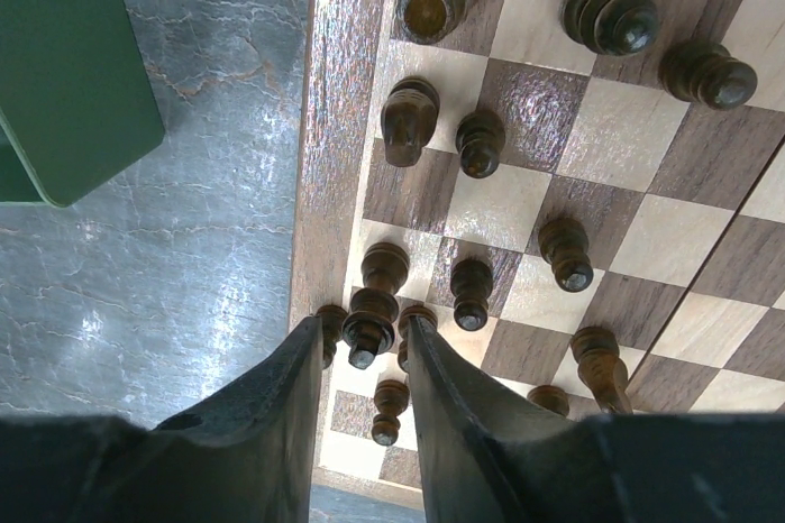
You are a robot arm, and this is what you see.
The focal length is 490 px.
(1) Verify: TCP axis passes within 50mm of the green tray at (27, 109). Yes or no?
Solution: No
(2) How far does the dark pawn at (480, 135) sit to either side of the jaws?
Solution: 33mm to the right
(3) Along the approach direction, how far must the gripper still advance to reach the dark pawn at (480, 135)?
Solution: Approx. 34mm
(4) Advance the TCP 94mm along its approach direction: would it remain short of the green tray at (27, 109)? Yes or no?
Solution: No
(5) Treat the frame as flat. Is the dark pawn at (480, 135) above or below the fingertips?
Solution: Above
